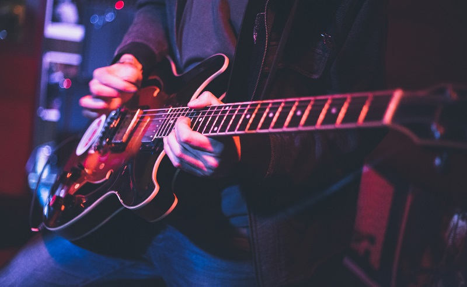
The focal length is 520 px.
Is the guitar fretboard near x=278, y=115 more than 8 centimeters wide, edge to edge? Format: JSON

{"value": false}

Say the depth of the guitar fretboard near x=278, y=115. [centimetres] Format: JSON

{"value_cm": 91.3}

Roughly how long would you say the guitar fretboard near x=278, y=115 is in centimetres? Format: JSON

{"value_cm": 43.0}

